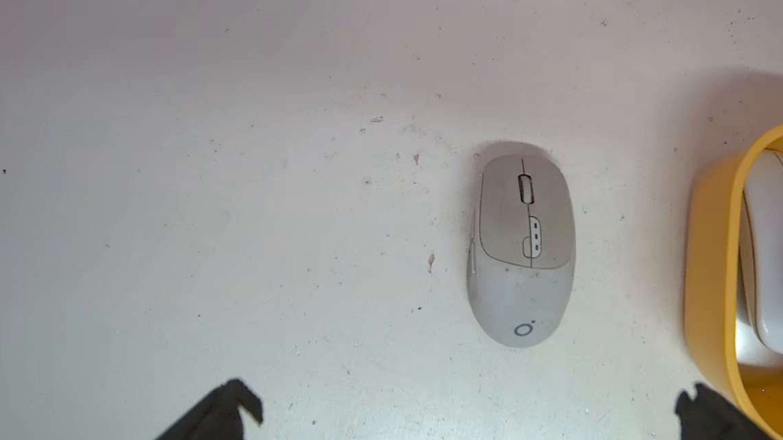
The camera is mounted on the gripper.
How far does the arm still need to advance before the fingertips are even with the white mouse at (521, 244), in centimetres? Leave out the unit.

15.0

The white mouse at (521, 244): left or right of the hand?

right

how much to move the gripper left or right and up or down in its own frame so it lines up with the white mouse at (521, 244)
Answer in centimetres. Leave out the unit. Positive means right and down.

(3.5, 7.2)

